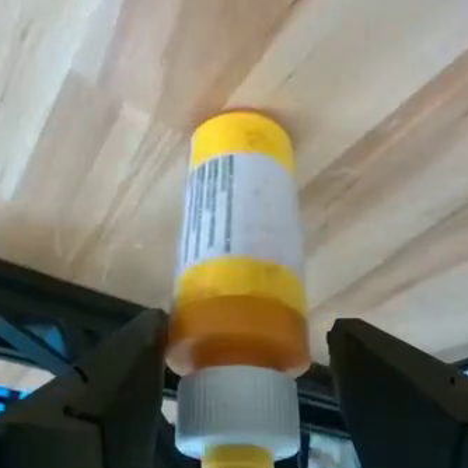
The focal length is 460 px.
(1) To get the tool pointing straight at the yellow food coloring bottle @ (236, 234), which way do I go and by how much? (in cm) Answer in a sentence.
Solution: The alignment correction needed for the yellow food coloring bottle @ (236, 234) in the tool frame is 0.4 cm to the left and 2.2 cm up.
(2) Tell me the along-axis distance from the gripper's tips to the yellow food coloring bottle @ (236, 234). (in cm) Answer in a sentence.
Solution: The along-axis distance from the fingertips to the yellow food coloring bottle @ (236, 234) works out to 0.8 cm.
